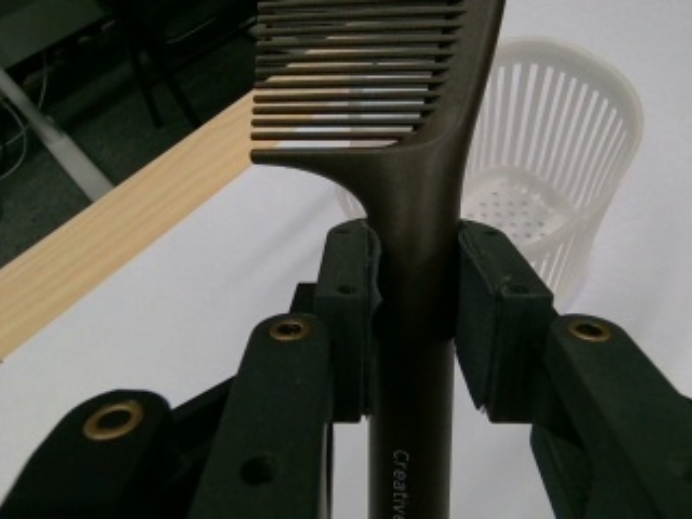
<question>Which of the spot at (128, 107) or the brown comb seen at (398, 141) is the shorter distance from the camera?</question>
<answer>The brown comb seen at (398, 141) sits closer.</answer>
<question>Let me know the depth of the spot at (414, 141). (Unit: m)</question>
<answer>The spot at (414, 141) sits about 0.094 m away.</answer>
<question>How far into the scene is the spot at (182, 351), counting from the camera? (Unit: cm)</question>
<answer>Somewhere near 27.2 cm.</answer>
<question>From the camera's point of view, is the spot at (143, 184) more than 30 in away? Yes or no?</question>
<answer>no</answer>
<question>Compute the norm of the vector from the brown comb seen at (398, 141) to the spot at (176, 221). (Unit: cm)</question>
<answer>Estimated: 29.8 cm.</answer>
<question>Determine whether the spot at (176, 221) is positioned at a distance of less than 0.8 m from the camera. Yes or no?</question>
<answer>yes</answer>
